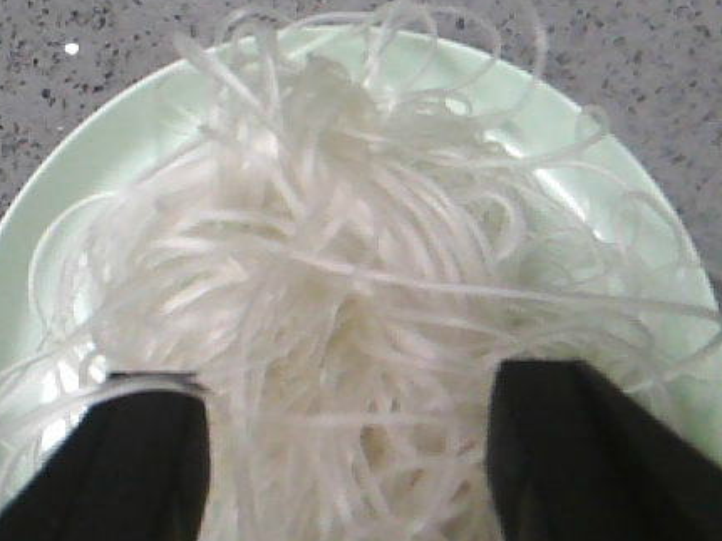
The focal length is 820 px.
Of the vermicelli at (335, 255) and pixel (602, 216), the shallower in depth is the vermicelli at (335, 255).
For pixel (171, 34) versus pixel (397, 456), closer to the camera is pixel (397, 456).
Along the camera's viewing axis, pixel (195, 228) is 0.184 meters out.
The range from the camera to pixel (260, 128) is 0.178 meters.
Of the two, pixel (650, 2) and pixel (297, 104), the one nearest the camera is pixel (297, 104).
